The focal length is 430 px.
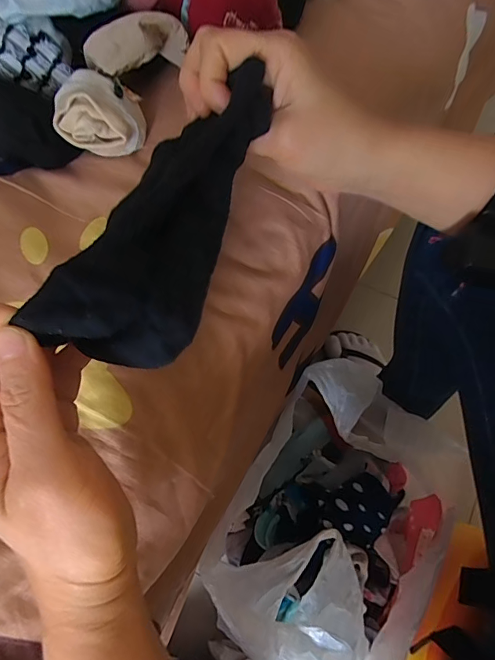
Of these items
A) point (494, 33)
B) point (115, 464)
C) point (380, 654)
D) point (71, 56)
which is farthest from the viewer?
point (494, 33)

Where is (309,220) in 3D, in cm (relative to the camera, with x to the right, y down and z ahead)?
(4.9, -8.8, 34.9)

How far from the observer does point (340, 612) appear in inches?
17.21

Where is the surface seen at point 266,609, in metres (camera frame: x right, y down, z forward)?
(0.020, 0.296, 0.449)

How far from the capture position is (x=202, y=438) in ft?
0.961

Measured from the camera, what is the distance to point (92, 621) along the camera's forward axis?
16.5 cm

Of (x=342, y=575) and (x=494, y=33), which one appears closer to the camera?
(x=342, y=575)

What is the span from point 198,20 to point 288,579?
562 mm

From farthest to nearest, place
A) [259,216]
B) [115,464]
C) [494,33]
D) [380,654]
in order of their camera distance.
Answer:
[494,33]
[380,654]
[259,216]
[115,464]

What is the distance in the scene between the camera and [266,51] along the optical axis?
236 millimetres

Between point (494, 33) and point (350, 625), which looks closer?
point (350, 625)

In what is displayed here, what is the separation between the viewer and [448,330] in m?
0.394

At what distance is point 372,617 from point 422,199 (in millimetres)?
528

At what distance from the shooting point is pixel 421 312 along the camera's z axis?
433 millimetres

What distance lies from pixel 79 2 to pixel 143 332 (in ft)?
0.998

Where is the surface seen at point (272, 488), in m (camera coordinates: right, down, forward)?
(0.034, 0.222, 0.598)

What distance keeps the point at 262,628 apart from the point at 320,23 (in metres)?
0.603

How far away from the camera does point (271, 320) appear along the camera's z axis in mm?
328

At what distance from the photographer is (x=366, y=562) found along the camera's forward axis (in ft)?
1.695

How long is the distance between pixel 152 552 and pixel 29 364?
17.0cm

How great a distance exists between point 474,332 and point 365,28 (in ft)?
1.026

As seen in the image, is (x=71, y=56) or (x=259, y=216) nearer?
(x=259, y=216)

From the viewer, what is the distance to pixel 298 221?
34.2 centimetres
